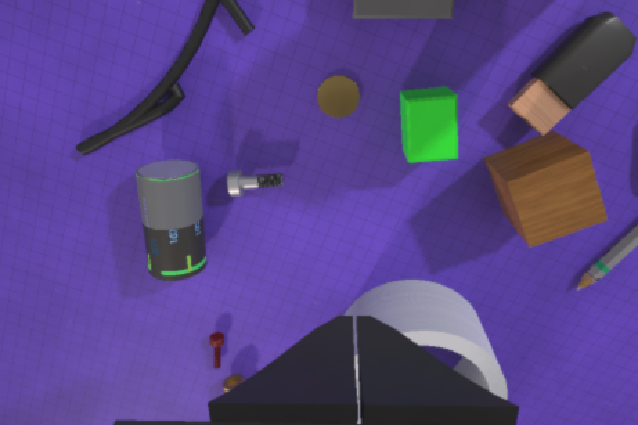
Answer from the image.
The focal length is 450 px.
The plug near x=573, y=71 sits 17 cm from the gripper's fingertips.
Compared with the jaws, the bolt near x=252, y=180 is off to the left.
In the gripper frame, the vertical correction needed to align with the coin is 4 cm up.
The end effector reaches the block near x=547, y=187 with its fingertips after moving 9 cm right, 1 cm up and 9 cm forward.
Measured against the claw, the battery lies left.
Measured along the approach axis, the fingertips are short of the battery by 10 cm.
